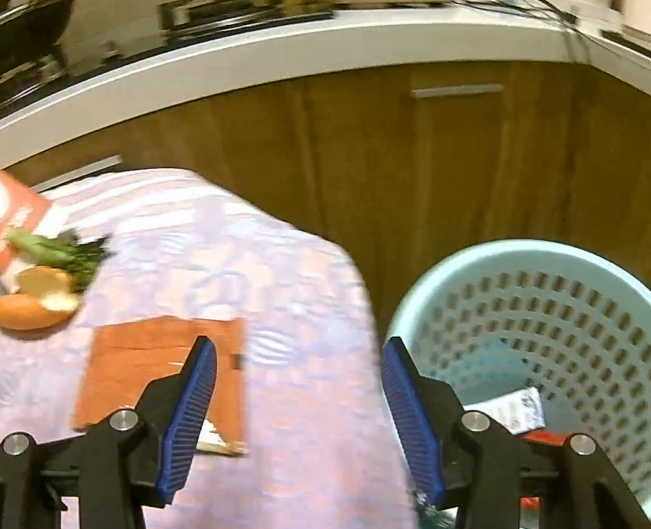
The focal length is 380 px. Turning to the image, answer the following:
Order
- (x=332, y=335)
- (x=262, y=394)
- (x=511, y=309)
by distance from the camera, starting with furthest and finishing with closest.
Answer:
(x=511, y=309) → (x=332, y=335) → (x=262, y=394)

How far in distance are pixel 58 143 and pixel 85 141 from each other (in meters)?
0.03

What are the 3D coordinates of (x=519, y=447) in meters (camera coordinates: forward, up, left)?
(0.067, -0.039, -0.042)

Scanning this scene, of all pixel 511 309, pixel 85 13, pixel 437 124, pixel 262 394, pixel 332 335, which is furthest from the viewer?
pixel 85 13

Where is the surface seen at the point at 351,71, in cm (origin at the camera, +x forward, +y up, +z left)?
(39.6, 21.9, -3.2)

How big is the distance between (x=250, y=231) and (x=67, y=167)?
0.934 feet

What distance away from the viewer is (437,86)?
42.9cm

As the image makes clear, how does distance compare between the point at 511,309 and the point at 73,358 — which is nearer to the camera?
the point at 73,358

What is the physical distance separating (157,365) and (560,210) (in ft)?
2.15

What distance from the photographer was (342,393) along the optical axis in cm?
18.6

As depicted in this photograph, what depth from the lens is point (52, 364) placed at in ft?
0.65

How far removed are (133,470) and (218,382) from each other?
126 millimetres

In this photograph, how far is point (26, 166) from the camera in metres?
0.35

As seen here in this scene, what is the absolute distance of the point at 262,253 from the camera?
0.858 feet

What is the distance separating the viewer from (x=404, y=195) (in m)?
0.53

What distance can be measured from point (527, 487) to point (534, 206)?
65.0 centimetres

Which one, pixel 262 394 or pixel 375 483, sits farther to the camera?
pixel 262 394

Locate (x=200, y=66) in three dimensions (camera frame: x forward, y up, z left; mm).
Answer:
(341, 204, 126)

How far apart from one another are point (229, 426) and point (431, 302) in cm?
18.6

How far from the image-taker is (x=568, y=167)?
52.8 centimetres

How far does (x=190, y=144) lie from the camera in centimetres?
40.7

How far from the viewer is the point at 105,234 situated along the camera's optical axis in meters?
0.29

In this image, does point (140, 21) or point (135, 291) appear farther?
point (140, 21)
